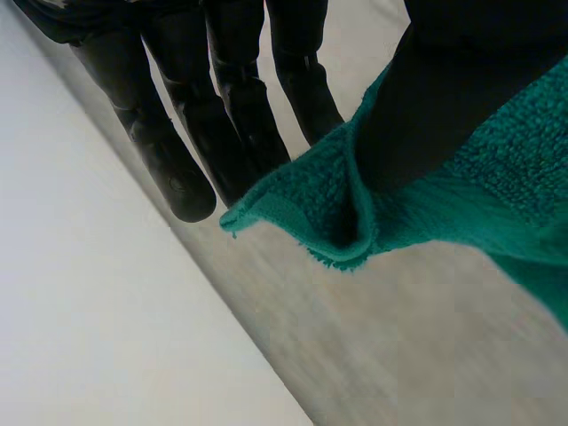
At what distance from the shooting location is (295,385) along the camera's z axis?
58.3 centimetres

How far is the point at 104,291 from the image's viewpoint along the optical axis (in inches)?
20.79

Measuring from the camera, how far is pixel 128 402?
45.1 centimetres

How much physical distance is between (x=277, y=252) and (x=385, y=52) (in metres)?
0.393

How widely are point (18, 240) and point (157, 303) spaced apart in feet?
0.717

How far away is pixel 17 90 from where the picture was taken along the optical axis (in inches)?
24.57

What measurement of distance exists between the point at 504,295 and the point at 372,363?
0.727 ft

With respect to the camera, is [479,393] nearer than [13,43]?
Yes

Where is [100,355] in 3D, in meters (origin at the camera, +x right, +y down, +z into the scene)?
(-0.253, 0.192, 0.474)

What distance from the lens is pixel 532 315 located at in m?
0.491

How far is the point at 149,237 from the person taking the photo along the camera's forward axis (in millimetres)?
628

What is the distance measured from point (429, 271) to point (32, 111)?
0.736m

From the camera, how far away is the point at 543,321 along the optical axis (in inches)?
19.14

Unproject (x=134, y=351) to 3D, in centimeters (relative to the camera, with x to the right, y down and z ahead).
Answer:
(-21.5, 19.4, 49.6)

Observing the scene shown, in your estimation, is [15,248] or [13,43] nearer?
[15,248]

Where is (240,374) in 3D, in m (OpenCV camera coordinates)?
(-0.069, 0.246, 0.536)

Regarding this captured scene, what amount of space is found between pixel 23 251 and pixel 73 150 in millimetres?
216

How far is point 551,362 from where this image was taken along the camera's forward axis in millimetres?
480

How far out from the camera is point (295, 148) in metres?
0.604

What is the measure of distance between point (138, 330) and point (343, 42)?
59.2 centimetres
